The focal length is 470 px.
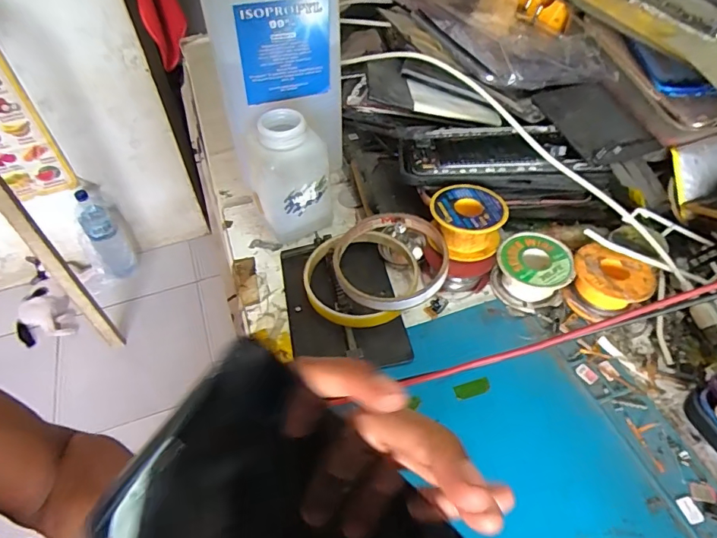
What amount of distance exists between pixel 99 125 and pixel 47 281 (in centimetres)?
59.1

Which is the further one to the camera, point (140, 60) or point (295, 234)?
point (140, 60)

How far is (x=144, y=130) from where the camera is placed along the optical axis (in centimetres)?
134.7

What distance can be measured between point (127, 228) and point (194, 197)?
0.887 feet

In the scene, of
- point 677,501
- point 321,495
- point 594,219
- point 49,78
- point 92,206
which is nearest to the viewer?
point 321,495

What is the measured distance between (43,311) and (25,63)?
0.725 m

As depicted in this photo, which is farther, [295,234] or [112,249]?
[112,249]

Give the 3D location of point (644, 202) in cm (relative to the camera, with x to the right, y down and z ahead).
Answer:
(21.5, -5.0, 35.4)

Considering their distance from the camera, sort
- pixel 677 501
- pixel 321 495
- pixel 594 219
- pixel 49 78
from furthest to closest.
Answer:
pixel 49 78
pixel 594 219
pixel 677 501
pixel 321 495

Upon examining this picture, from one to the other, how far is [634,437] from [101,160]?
1496 millimetres

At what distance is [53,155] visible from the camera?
133.6 centimetres

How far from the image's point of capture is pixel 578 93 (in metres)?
0.392

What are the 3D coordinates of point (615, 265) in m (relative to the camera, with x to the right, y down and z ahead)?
(0.182, -0.002, 0.332)

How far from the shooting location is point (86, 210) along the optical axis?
143.7cm

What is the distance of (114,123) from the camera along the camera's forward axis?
1.308 m

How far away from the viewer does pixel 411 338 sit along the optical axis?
0.337 metres

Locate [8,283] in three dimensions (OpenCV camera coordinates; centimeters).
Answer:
(-117.2, 5.0, 157.5)

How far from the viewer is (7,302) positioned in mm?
1482

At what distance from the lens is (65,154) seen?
4.409 ft

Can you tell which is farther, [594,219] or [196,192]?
[196,192]

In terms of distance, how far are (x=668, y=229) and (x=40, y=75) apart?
1.390 m

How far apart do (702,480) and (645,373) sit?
0.068 m

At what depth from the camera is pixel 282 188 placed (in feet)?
1.138
